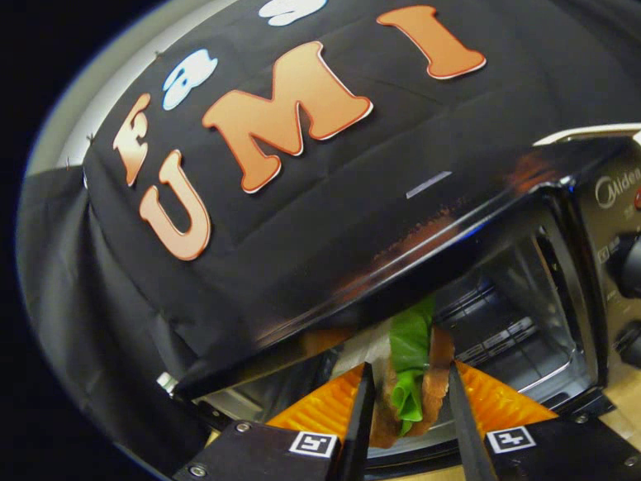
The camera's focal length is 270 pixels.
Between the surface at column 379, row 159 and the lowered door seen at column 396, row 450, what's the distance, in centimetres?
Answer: 51.9 centimeters
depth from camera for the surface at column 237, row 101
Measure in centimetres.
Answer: 55.0 centimeters
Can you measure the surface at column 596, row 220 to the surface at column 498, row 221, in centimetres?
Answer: 3.7 centimeters
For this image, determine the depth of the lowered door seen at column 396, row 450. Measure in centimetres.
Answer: 13.7 centimeters
